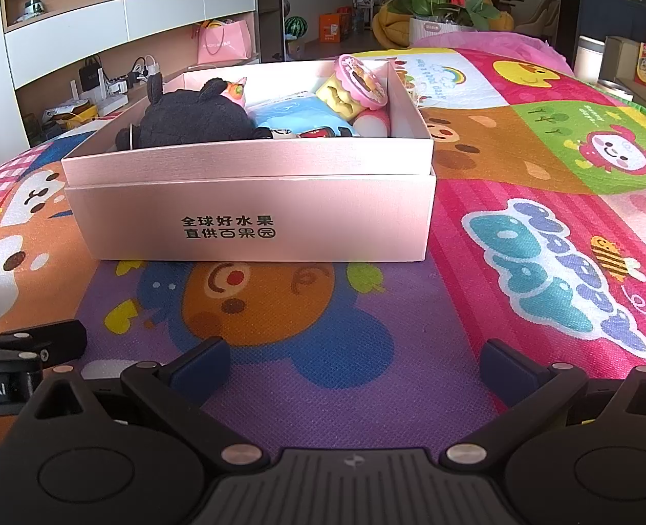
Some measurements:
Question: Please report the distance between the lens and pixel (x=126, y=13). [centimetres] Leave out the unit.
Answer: 112.8

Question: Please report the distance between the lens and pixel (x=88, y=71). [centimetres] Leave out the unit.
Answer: 131.6

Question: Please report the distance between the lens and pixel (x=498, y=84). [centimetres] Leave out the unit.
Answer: 44.2

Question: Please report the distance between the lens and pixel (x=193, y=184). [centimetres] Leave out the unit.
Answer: 16.9

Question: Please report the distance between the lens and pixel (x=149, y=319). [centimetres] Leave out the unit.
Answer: 17.2

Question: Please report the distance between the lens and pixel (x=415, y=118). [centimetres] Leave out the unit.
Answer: 18.9

